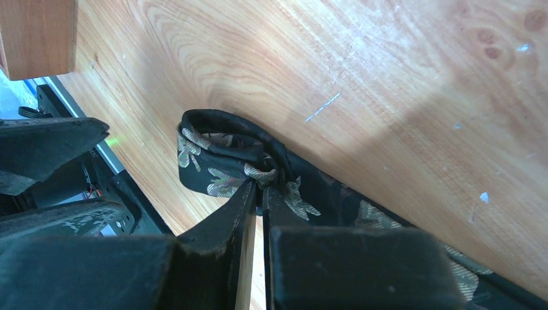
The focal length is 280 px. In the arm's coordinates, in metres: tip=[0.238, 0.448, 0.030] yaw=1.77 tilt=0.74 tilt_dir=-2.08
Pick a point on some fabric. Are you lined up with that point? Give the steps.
Fabric: pixel (231, 153)
Where the gripper would land if lowered vertically: (275, 176)
Gap right in the picture ≈ -0.010 m
Gap up in the picture ≈ 0.022 m
Picture right, in the arm's axes = (cos(yaw), sin(yaw)) = (cos(1.77), sin(1.77)) = (-0.198, 0.980)
Picture up, in the arm's axes = (-sin(yaw), cos(yaw)) = (-0.980, -0.198)
Move = gap right × picture right + gap up × picture up = -0.010 × (-0.198, 0.980) + 0.022 × (-0.980, -0.198) = (-0.020, -0.014) m
New position = tip + move = (0.238, 0.448) + (-0.020, -0.014) = (0.218, 0.434) m
Distance to move = √((-0.020)² + (-0.014)²) = 0.024 m
Lined up (within 0.02 m)? 0.024 ≥ 0.02, so no
